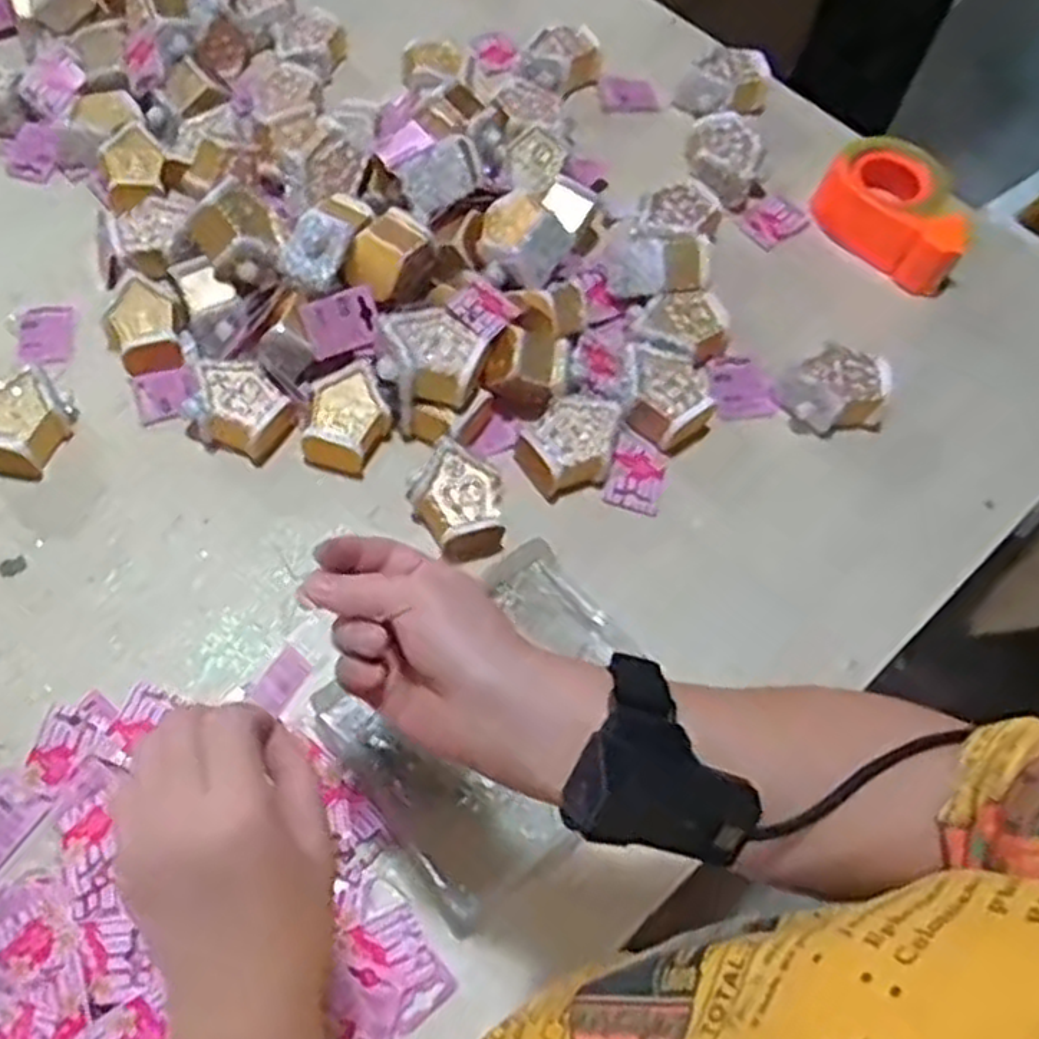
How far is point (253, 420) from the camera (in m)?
0.74
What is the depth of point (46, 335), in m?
0.83
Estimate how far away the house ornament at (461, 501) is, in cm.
73.3
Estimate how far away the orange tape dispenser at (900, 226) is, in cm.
87.4
